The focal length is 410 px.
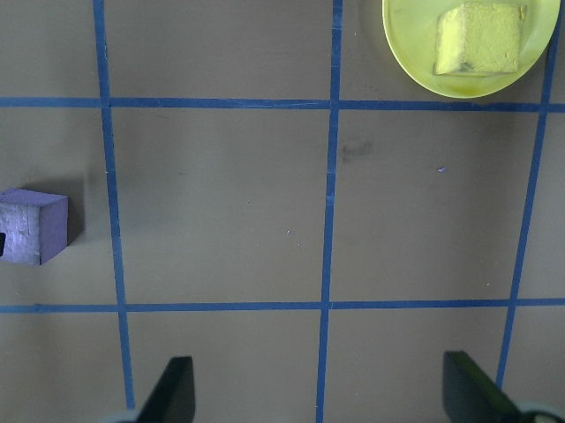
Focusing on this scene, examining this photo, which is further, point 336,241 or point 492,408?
point 336,241

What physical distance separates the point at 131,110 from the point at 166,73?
0.054m

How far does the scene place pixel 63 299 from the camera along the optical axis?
48.2 cm

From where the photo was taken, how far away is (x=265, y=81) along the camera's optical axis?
1.426ft

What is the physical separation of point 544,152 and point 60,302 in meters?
0.593

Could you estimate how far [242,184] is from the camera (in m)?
0.460

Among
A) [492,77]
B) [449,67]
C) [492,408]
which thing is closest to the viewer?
[492,408]

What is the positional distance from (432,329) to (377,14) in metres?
0.379

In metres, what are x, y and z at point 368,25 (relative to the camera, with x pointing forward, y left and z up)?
(0.427, -0.086, 0.195)

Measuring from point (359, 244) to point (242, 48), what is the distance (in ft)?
0.837

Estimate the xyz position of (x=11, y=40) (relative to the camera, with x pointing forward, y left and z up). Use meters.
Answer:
(0.412, 0.280, 0.174)

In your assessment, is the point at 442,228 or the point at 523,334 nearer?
the point at 442,228

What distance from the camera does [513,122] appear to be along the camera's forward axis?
0.459 meters

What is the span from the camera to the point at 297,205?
1.541ft

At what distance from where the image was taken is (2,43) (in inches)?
16.23

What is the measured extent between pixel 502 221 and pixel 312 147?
247mm

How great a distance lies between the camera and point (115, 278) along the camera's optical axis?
48.0cm

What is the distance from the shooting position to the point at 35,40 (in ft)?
1.356

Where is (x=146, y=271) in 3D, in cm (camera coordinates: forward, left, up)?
(48.0, 16.4, -7.2)

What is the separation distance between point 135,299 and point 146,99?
9.18 inches

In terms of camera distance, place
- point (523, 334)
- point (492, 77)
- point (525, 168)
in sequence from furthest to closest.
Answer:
point (523, 334)
point (525, 168)
point (492, 77)

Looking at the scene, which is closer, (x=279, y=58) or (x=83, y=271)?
(x=279, y=58)

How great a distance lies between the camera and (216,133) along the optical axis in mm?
445
